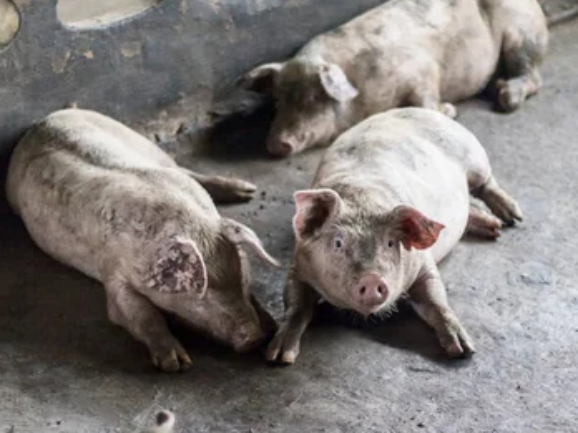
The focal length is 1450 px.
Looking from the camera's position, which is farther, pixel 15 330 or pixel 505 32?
pixel 505 32

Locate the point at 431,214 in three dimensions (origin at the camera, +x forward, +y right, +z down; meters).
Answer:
(6.00, 0.59, -0.01)

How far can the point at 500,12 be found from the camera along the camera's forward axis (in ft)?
26.2

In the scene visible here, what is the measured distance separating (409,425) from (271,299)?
43.5 inches

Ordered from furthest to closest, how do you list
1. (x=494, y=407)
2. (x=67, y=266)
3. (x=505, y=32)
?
(x=505, y=32) → (x=67, y=266) → (x=494, y=407)

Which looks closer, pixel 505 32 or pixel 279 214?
pixel 279 214

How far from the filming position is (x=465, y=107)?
786 centimetres

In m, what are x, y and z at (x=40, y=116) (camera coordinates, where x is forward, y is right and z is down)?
(6.82, -1.16, -0.47)

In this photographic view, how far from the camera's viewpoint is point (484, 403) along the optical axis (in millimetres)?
5228

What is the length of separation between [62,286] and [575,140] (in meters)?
2.77

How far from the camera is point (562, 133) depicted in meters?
7.42

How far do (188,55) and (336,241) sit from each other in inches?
82.7

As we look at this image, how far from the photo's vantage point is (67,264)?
20.7 ft

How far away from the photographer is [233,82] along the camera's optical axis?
7.52 meters

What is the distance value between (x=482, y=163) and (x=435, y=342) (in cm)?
123

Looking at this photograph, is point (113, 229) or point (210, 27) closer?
point (113, 229)

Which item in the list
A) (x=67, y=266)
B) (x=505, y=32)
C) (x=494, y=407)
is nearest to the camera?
(x=494, y=407)

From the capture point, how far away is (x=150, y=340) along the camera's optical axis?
18.4 ft

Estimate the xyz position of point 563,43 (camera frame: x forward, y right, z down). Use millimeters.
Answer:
(8593, 1644, -1033)

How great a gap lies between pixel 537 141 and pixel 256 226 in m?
1.67

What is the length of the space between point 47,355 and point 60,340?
13 centimetres

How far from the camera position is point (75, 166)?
621cm

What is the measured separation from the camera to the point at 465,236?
646 cm
